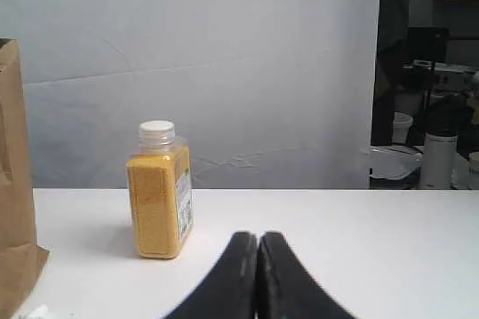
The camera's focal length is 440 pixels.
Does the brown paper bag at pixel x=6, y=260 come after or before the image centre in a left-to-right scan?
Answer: before
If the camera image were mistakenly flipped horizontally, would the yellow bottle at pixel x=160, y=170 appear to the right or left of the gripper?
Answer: right
